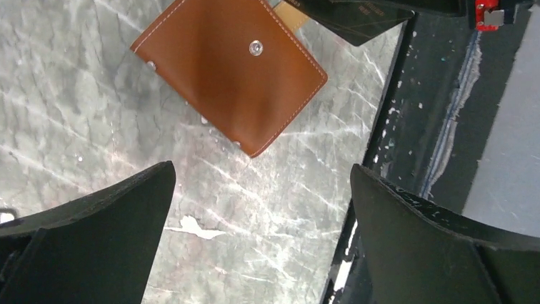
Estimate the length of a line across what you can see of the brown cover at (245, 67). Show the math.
Real span ~ 10.4 cm
Edges: (175, 0), (295, 114)
Apparent span = sqrt((295 - 175)**2 + (114 - 0)**2) = 166 px
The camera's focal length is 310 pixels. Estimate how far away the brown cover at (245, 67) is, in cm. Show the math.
Distance from the camera = focal length * real span / apparent span = 310 * 10.4 / 166 = 19.4 cm
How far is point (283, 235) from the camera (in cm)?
25.2
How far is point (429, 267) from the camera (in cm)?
7.5
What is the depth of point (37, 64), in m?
0.177
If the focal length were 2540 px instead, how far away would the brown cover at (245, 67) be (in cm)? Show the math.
Distance from the camera = focal length * real span / apparent span = 2540 * 10.4 / 166 = 159.1 cm
